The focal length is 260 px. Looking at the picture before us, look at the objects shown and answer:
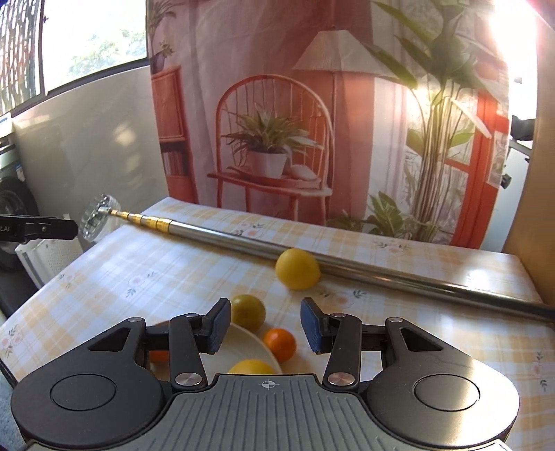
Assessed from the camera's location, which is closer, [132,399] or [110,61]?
[132,399]

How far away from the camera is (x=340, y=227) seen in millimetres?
800

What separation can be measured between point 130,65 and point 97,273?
3.894 ft

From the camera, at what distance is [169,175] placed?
1039 mm

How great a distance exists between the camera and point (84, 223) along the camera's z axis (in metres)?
0.64

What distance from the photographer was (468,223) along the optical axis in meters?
0.56

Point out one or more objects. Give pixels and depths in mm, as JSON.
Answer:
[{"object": "yellow lemon", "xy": [297, 269], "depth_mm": 335}, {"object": "long metal pole", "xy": [364, 265], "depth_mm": 350}, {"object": "orange fruit", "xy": [280, 344], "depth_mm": 252}, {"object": "greenish-yellow fruit", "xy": [248, 311], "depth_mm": 283}, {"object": "white plate", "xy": [243, 347], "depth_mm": 264}, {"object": "yellow fruit", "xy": [252, 367], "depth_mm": 206}]

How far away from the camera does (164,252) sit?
0.45 m

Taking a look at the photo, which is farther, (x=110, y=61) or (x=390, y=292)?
(x=110, y=61)

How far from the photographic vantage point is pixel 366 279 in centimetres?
34.7

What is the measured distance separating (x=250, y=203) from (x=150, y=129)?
27.62 inches

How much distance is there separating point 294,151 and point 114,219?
548mm

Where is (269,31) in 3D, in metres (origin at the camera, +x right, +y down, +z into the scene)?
(0.009, -0.602, 0.557)

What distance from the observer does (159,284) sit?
382 millimetres

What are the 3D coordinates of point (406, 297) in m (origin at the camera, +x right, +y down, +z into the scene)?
(0.199, 0.078, 0.325)

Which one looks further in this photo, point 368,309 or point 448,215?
point 448,215

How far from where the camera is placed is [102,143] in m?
1.08

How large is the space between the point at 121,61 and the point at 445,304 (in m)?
1.70
